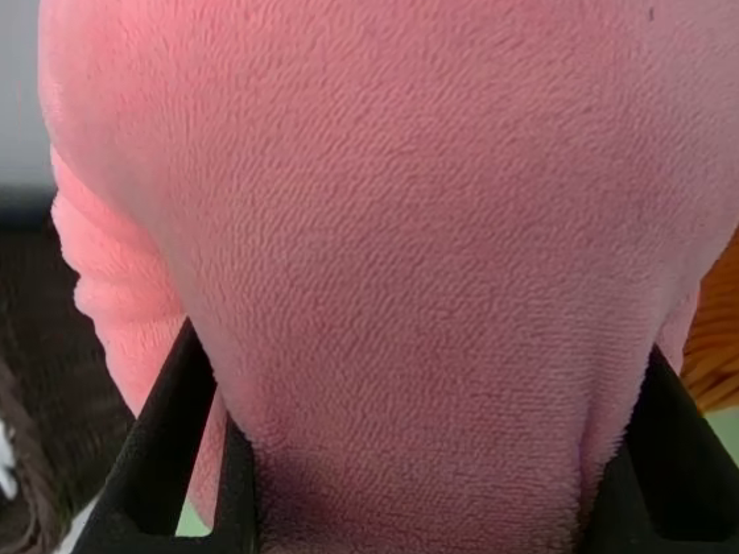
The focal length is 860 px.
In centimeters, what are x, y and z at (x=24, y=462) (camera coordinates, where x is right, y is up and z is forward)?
(-16.6, -8.9, 39.9)

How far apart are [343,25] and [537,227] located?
0.98 inches

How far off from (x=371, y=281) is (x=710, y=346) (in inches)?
5.76

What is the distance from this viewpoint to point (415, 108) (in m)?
0.08

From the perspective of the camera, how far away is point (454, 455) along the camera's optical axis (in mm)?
86

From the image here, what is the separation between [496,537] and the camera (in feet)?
0.29

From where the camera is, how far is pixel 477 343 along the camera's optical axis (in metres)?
0.08

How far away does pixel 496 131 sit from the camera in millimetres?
76

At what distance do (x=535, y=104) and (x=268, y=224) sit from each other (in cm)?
2.6

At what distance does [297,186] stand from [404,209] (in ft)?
0.03

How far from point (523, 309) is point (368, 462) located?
23 mm

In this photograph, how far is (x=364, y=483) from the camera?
89 mm

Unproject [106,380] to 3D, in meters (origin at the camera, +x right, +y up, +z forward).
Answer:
(-0.146, -0.058, 0.465)

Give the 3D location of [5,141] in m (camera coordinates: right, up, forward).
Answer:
(-0.175, 0.065, 0.405)

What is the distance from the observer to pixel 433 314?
81 millimetres

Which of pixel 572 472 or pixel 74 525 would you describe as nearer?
pixel 572 472

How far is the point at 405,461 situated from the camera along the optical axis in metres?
0.09

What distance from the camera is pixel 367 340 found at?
0.271ft

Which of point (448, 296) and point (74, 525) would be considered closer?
point (448, 296)

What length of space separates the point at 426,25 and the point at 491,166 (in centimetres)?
1.4
